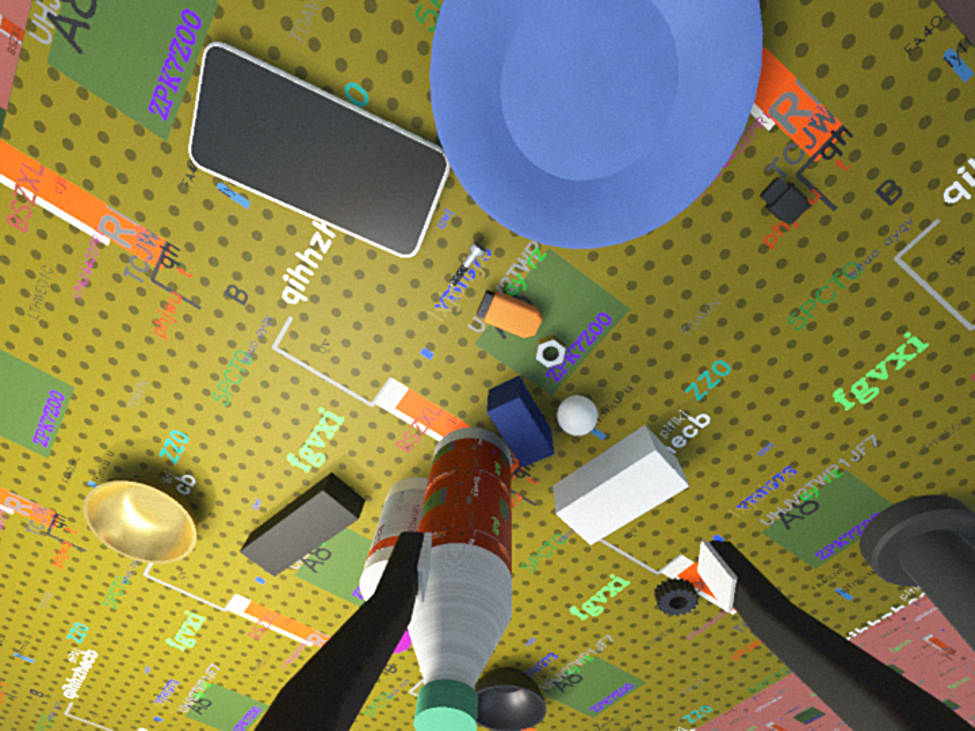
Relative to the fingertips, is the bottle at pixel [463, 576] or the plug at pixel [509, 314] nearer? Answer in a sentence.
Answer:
Of the two candidates, the bottle at pixel [463, 576] and the plug at pixel [509, 314], the one nearest the TCP is the bottle.
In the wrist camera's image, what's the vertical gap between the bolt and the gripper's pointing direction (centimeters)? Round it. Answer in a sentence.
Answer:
In the wrist view, the vertical jog that puts the tool tip in line with the bolt is 9 centimetres up.
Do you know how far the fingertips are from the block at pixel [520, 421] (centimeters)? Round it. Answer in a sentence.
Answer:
The block at pixel [520, 421] is located 21 centimetres from the end effector's fingertips.
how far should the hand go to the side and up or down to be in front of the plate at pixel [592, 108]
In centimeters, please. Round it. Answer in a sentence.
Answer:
The end effector points straight at the plate at pixel [592, 108] after shifting 4 centimetres to the right and 18 centimetres up.
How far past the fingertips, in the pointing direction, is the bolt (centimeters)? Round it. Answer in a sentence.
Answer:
The axial distance from the jaws to the bolt is 20 centimetres.
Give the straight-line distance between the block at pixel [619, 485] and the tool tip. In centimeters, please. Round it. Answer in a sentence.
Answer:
The separation between the fingertips and the block at pixel [619, 485] measures 24 centimetres.
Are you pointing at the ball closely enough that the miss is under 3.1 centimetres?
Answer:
No.
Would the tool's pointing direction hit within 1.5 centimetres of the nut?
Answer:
No.
